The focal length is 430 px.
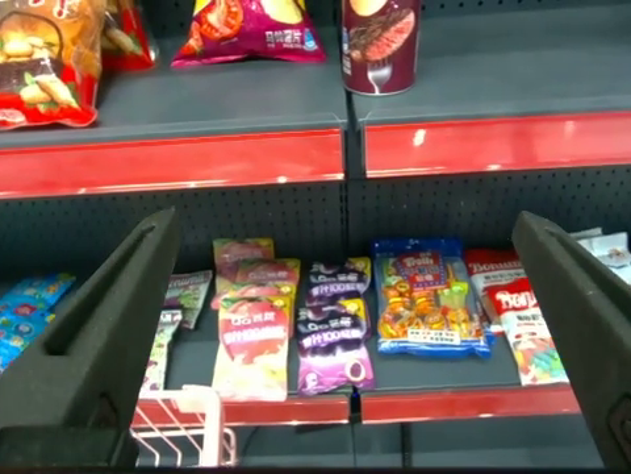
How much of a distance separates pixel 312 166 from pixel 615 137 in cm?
23.4

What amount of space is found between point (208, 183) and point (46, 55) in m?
0.181

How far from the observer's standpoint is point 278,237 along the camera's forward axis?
31.09 inches

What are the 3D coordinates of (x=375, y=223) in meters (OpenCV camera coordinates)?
(0.109, -0.023, 0.771)

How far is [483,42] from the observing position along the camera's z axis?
463 mm

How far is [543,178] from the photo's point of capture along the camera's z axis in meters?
0.716

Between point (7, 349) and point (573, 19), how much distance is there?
952mm

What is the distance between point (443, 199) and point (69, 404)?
0.727 m

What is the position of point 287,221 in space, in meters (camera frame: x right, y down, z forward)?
(-0.049, -0.026, 0.766)

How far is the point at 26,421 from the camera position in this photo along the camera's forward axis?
65 mm

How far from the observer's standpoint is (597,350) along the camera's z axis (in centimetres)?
8.9

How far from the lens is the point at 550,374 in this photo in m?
0.589

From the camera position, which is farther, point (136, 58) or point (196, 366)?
point (196, 366)

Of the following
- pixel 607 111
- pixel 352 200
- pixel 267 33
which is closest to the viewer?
pixel 607 111

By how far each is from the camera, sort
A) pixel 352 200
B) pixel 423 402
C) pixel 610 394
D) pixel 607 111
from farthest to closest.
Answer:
pixel 352 200 → pixel 423 402 → pixel 607 111 → pixel 610 394

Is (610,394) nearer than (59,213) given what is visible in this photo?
Yes

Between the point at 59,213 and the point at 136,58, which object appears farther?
the point at 59,213

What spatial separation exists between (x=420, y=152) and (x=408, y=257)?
431mm

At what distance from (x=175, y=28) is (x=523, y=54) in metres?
0.419

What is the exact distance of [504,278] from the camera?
706 mm

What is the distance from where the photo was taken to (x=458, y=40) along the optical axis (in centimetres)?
47.9

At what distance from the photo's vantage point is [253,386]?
60.8 cm

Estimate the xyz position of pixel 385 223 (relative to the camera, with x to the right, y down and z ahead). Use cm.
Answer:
(12.8, -2.4, 77.2)
